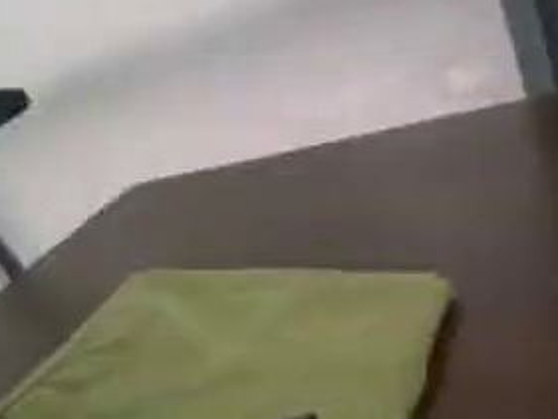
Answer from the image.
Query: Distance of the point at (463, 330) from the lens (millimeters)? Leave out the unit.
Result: 332
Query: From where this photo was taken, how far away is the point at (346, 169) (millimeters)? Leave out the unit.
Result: 628
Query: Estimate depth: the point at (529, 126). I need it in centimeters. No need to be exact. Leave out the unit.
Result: 53
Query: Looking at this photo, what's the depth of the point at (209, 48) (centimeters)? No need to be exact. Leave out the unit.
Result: 92
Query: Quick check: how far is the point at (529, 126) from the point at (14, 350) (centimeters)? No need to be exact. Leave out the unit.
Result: 48
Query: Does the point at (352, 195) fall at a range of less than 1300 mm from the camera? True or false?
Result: true
